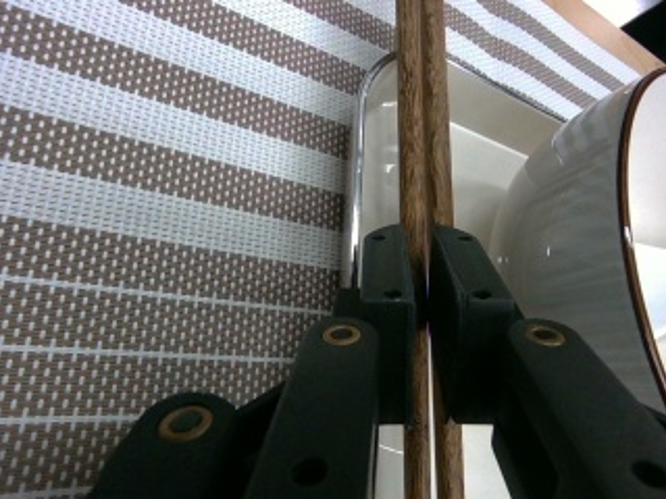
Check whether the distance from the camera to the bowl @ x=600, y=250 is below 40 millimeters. No
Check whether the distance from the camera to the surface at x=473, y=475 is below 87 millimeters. No
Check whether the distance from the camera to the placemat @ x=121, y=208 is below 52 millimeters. No
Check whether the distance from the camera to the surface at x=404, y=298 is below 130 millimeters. Yes
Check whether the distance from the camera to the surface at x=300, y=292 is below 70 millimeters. No
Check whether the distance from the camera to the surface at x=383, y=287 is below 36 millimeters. No
